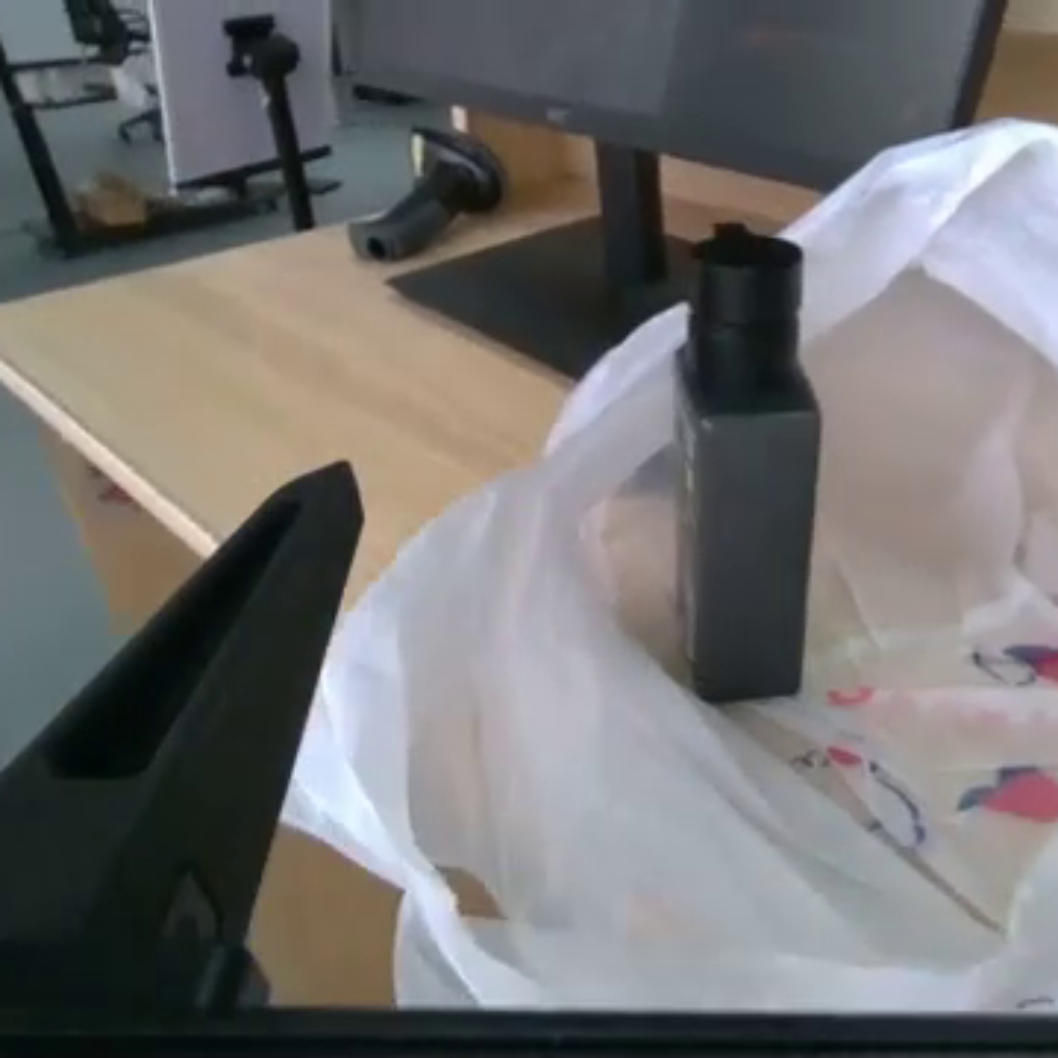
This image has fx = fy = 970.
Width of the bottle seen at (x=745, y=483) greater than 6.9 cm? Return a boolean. False
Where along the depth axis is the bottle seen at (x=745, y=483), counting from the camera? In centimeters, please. Roughly 26.6 cm from the viewpoint.
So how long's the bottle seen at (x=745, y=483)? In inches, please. close to 5.6 in
